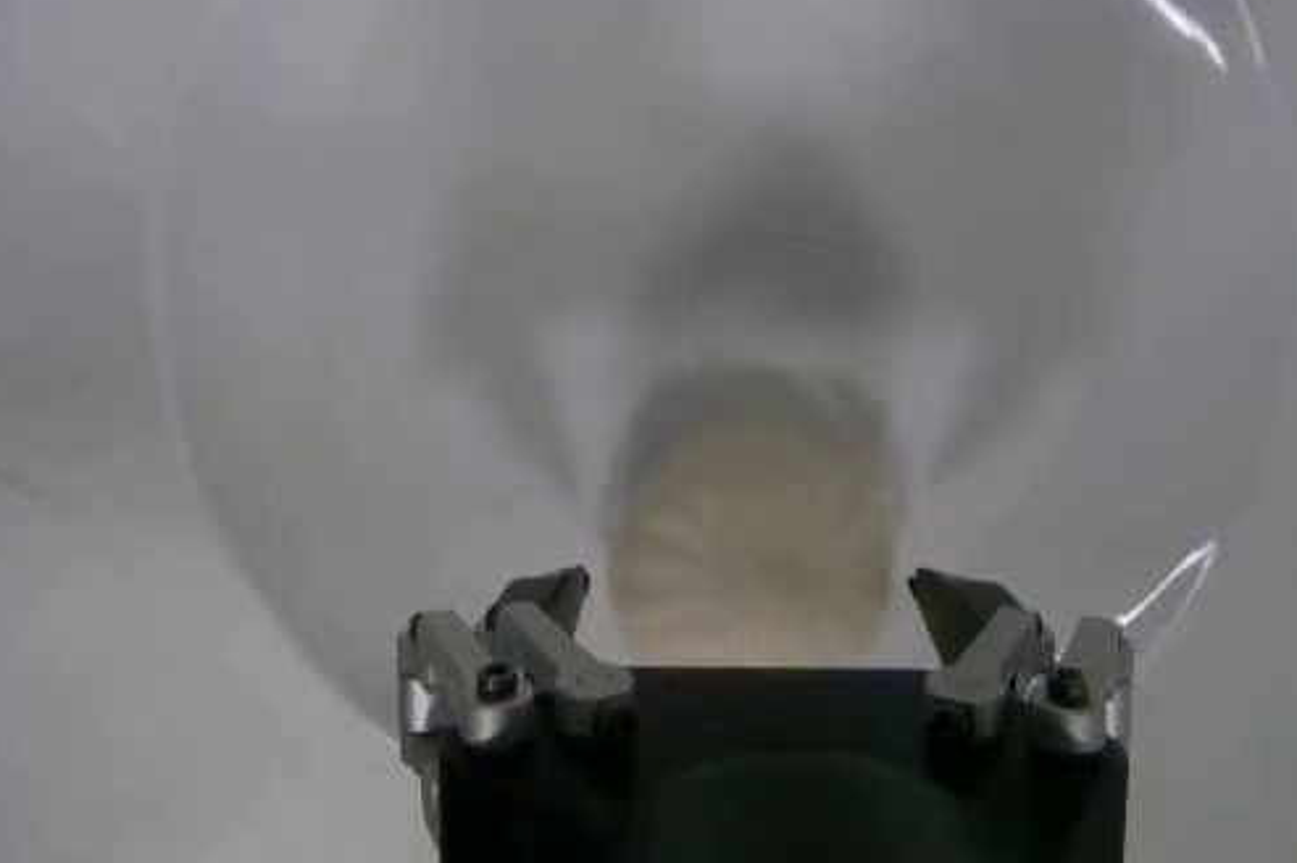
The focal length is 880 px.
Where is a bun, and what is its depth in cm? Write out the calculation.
Location: (756, 514)
Endpoints: (611, 515), (898, 520)
Span in the image = sqrt((898 - 611)**2 + (520 - 515)**2) = 287 px
Physical span ~ 8.6 cm
Distance from the camera = focal length * physical span / span in the image = 880 * 8.6 / 287 = 26.4 cm
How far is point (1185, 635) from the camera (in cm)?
28.0
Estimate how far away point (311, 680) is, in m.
0.258
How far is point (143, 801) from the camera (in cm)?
25.5
